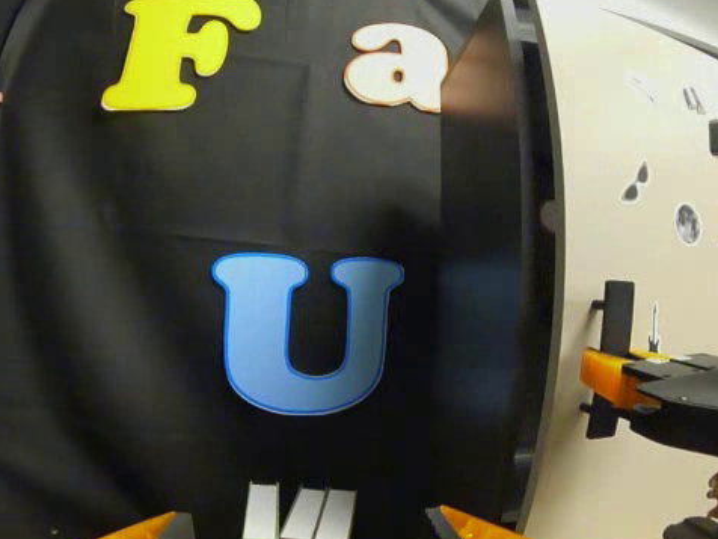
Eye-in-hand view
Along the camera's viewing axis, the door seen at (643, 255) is 40.7 cm out.
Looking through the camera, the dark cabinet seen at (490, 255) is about 51.0 cm away.
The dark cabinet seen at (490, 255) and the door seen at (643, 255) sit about 16.7 cm from each other.
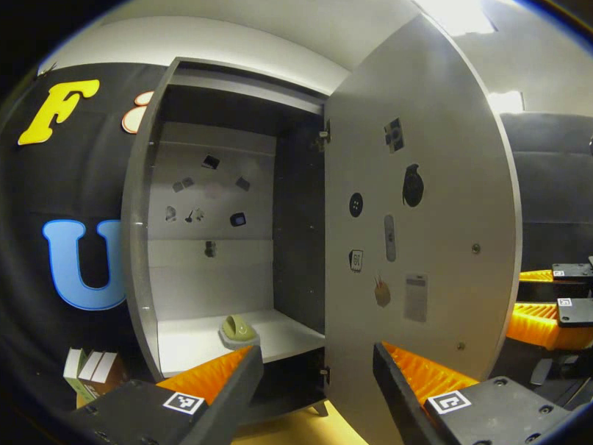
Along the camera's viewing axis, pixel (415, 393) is 6.9 cm out.
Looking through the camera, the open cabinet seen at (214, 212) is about 63.2 cm away.
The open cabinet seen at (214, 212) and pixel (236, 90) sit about 37.1 cm from each other.
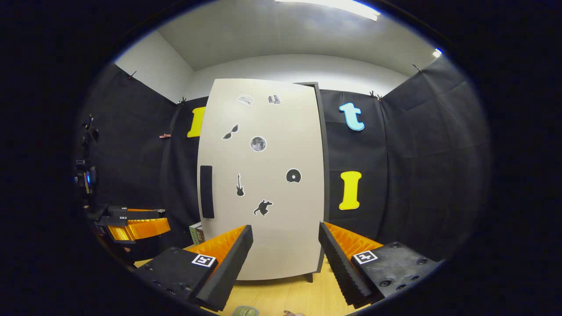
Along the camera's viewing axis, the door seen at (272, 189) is 35.3 cm out.
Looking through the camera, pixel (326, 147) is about 38.7 cm away.
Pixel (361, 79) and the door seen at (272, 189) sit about 137.6 cm from each other.
